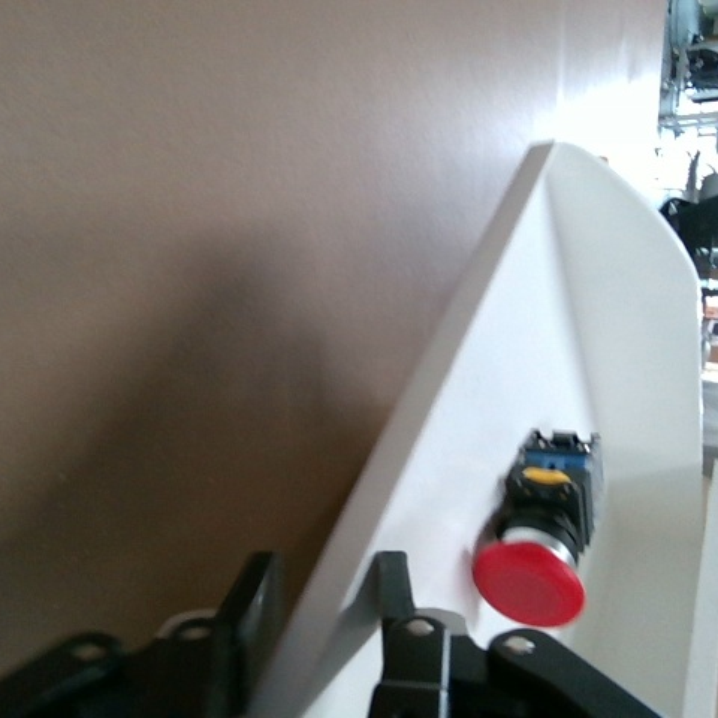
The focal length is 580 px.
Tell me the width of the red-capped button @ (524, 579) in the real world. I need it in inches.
1.5 inches
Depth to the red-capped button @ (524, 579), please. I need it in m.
0.200 meters
